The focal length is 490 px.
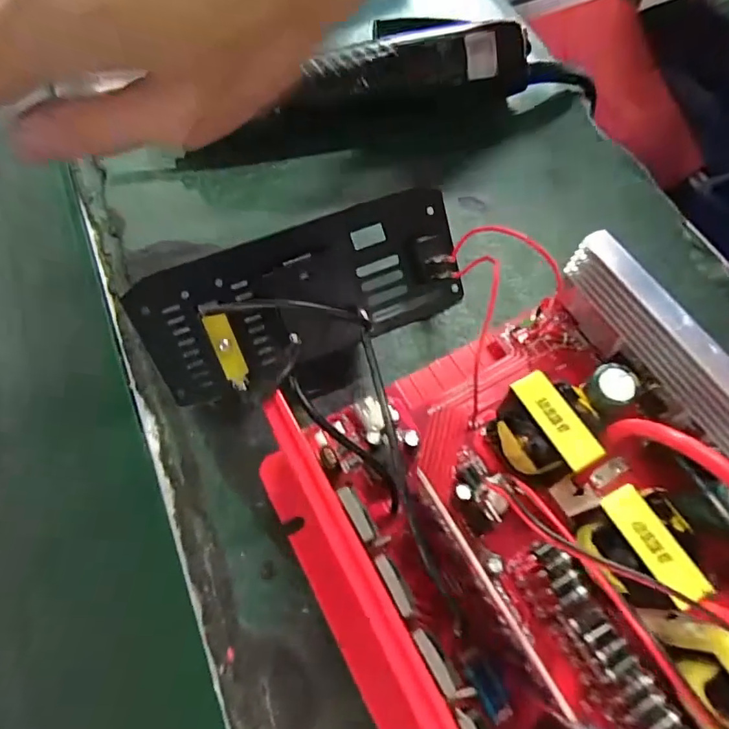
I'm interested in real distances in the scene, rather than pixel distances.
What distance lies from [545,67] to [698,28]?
3.015 feet

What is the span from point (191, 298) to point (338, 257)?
64 mm

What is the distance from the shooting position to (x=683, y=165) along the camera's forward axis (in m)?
1.035

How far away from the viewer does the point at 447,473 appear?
0.596ft

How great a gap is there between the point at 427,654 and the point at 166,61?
19.1 cm

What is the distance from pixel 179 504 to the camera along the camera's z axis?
19.6cm

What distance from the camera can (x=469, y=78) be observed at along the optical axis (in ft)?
0.852

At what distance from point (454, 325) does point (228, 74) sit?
0.136 metres

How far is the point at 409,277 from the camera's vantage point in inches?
8.77

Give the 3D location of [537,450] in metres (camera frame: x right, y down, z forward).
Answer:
(0.056, 0.028, 0.159)

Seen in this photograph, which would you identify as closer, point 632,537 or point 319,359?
point 632,537

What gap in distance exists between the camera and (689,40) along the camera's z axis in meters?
0.904

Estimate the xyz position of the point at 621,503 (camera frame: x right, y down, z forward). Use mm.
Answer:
(78, 42, 148)

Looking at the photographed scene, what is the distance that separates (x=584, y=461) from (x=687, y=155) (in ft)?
3.823

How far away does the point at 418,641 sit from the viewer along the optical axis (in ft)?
0.455

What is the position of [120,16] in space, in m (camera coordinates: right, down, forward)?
(-0.069, -0.099, 0.139)

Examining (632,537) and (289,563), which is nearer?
(632,537)

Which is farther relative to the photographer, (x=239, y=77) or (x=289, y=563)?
(x=289, y=563)

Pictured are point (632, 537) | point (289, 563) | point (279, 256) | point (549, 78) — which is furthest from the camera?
point (549, 78)

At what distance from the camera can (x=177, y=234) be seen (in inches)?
9.65

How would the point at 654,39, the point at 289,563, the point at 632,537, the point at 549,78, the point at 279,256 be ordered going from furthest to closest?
1. the point at 654,39
2. the point at 549,78
3. the point at 279,256
4. the point at 289,563
5. the point at 632,537

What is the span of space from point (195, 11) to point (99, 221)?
0.473 ft

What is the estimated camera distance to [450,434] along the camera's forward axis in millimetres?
189
